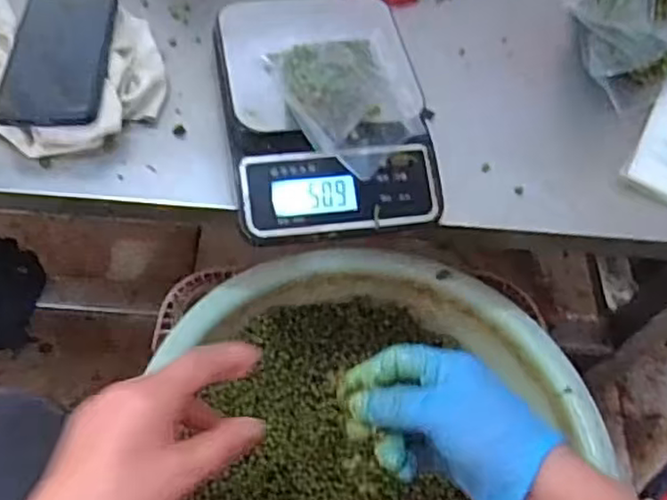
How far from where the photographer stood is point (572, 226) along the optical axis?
1.756 ft

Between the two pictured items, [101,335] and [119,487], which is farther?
[101,335]

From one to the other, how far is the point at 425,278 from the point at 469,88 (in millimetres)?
175

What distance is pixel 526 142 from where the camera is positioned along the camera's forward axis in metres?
0.572

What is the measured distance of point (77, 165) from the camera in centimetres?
51.5

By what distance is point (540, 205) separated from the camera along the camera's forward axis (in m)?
0.538

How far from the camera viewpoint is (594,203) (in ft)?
1.791

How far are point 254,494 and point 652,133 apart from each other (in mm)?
440

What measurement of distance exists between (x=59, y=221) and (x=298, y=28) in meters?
0.589

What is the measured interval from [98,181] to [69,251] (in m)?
0.497

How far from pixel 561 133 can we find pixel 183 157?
313mm

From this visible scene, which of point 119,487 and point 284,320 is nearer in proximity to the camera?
point 119,487

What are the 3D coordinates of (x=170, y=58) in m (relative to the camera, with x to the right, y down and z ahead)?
(-0.143, -0.168, 0.580)

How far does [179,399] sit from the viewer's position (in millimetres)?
347

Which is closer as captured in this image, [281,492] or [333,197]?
[333,197]

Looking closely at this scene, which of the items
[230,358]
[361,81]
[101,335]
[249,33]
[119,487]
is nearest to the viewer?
[119,487]

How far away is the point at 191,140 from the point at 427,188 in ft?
0.635

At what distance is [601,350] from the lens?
72.4cm

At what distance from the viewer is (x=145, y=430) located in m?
0.335

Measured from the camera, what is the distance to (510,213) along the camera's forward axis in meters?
0.533

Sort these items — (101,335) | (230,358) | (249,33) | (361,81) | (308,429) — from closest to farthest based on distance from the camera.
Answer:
(230,358) < (361,81) < (249,33) < (308,429) < (101,335)

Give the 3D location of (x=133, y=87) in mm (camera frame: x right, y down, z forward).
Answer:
(-164, -133, 538)

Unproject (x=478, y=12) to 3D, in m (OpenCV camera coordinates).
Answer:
(0.138, -0.228, 0.655)
